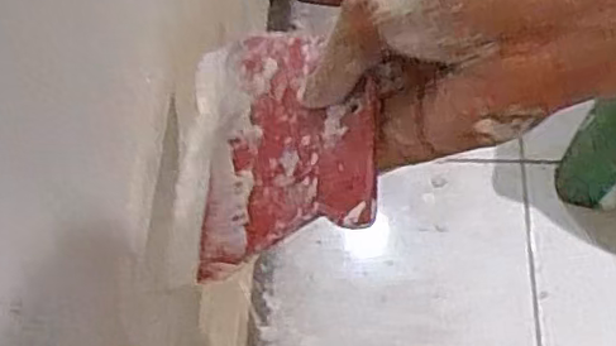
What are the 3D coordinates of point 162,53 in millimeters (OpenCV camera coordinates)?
(-161, -133, 859)

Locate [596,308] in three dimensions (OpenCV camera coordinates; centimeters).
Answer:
(32.3, 15.2, 83.5)

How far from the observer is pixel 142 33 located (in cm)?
86.1

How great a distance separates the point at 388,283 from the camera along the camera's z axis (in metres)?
0.88

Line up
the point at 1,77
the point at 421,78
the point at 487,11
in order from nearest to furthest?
the point at 487,11
the point at 421,78
the point at 1,77

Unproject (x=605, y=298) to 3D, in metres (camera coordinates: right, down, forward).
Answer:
(0.335, 0.142, 0.840)

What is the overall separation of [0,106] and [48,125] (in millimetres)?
51

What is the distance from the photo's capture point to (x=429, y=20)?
0.27 metres

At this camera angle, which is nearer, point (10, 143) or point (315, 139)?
point (315, 139)

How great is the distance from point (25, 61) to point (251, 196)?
60.0cm

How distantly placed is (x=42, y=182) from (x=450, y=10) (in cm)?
68.2

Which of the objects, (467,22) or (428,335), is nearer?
(467,22)

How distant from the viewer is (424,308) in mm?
857

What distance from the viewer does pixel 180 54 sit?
2.874 feet

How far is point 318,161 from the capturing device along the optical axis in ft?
1.02

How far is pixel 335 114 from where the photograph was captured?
31.5 cm

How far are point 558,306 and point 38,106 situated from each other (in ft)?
2.02

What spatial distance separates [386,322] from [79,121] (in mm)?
406

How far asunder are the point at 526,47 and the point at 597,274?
663 millimetres

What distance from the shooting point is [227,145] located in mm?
350

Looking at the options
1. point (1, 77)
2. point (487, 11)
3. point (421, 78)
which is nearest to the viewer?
point (487, 11)

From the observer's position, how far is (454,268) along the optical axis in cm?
87.7

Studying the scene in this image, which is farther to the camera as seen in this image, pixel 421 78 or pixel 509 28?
pixel 421 78
